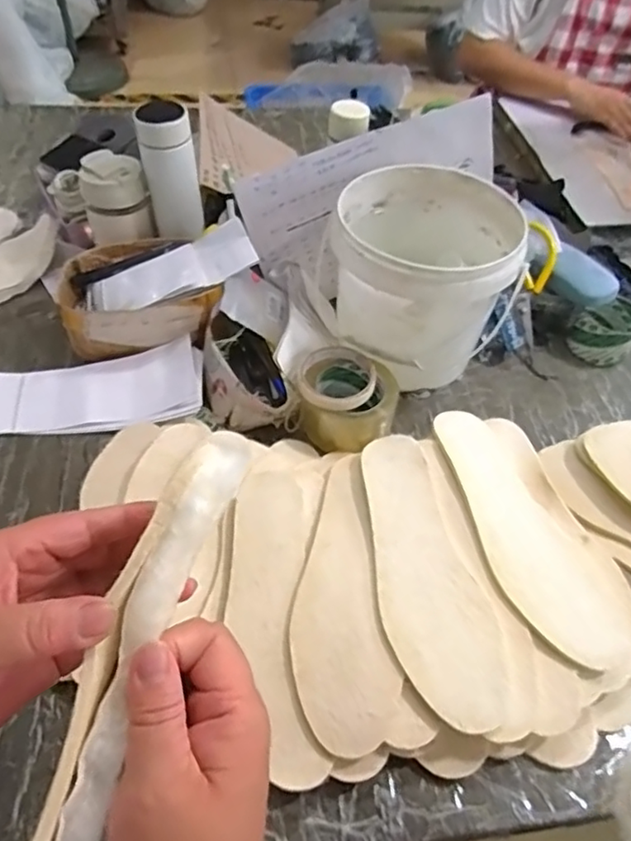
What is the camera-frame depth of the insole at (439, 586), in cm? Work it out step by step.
Edge pixels: (365, 448), (493, 730)
Real size across the line of sight ≈ 28.0 cm
Size in pixels = √((493 - 365)² + (730 - 448)²) = 310 px
Focal length ≈ 610 px
Distance = focal length × real size / size in pixels = 610 × 28.0 / 310 = 55.1 cm
